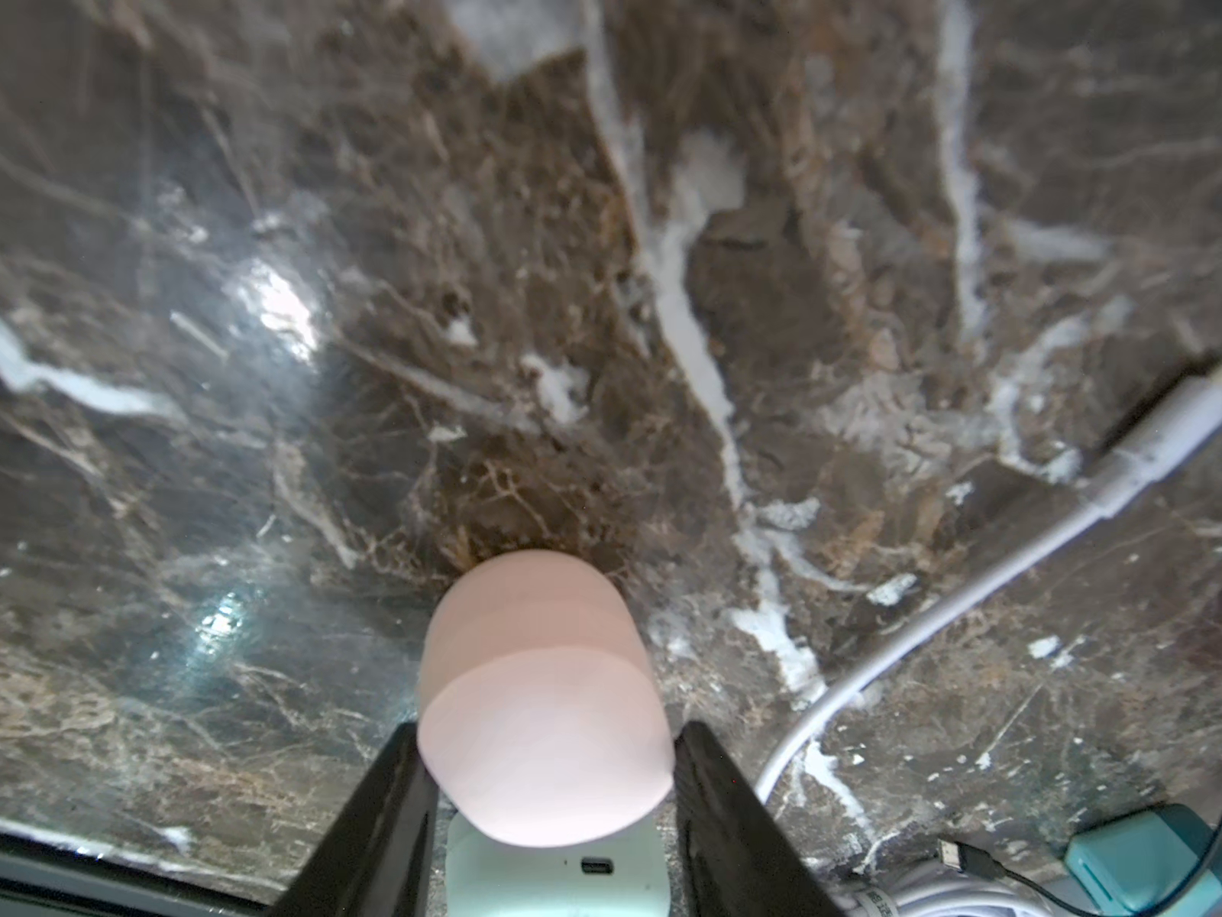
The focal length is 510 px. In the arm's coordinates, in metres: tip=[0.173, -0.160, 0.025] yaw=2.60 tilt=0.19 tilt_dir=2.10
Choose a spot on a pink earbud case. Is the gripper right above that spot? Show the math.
Pink earbud case: pixel (538, 700)
Spot straight below the gripper: (548, 747)
Gap right in the picture ≈ -0.002 m
Gap up in the picture ≈ 0.023 m
Picture right, in the arm's axes = (cos(yaw), sin(yaw)) = (cos(2.60), sin(2.60)) = (-0.857, 0.516)
Picture up, in the arm's axes = (-sin(yaw), cos(yaw)) = (-0.516, -0.857)
Move = gap right × picture right + gap up × picture up = -0.002 × (-0.857, 0.516) + 0.023 × (-0.516, -0.857) = (-0.010, -0.021) m
Goal = tip + move = (0.173, -0.160) + (-0.010, -0.021) = (0.163, -0.181) m
Distance to move = √((-0.010)² + (-0.021)²) = 0.023 m
Lined up (within 0.02 m)? 0.023 ≥ 0.02, so no
